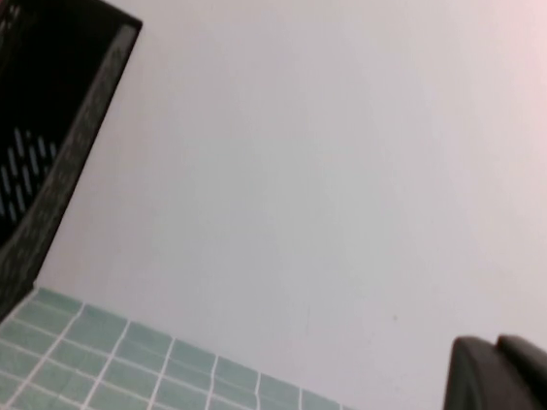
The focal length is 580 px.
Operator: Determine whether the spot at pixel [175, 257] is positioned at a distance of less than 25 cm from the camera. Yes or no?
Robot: no
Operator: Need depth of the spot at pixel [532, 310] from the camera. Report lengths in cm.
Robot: ~55.9 cm
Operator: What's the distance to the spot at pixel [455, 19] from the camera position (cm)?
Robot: ~47.5 cm
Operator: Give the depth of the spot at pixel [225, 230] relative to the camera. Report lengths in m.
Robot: ~0.535 m
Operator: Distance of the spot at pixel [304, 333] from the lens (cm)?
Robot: ~57.0 cm
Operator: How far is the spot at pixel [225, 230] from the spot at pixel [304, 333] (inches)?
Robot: ~5.2 in
